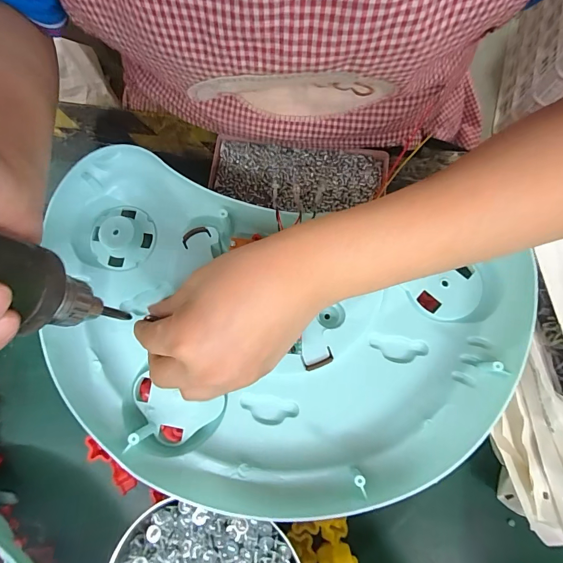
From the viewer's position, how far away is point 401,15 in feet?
0.49

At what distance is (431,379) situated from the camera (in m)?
0.26

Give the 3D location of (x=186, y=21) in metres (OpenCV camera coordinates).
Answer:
(-0.046, -0.127, 0.165)

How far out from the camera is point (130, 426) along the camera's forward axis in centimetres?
23.9

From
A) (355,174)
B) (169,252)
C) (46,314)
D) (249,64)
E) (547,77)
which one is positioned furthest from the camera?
(547,77)

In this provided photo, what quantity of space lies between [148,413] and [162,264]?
11.1 cm

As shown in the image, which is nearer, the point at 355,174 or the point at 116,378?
the point at 116,378

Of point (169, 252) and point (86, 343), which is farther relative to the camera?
point (169, 252)

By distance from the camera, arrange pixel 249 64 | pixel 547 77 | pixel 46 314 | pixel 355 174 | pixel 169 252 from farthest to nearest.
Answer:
pixel 547 77 → pixel 355 174 → pixel 169 252 → pixel 249 64 → pixel 46 314

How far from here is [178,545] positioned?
0.24 metres

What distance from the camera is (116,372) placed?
9.94 inches

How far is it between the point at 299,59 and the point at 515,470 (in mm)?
300

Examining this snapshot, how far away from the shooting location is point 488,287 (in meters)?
0.27

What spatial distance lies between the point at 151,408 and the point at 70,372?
61 mm

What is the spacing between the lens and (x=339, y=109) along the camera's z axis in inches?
10.18

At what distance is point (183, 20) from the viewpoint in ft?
0.54

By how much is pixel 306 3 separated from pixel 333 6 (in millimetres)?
12

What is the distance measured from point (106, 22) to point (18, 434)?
31.8 cm

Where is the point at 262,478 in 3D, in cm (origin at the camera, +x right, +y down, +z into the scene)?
(-1.4, 12.8, 23.4)

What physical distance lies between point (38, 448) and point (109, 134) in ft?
0.98

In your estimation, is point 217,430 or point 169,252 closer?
point 217,430

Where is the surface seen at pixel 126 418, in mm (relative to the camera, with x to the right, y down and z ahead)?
(-108, 94, 241)

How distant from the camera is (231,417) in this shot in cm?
25.3
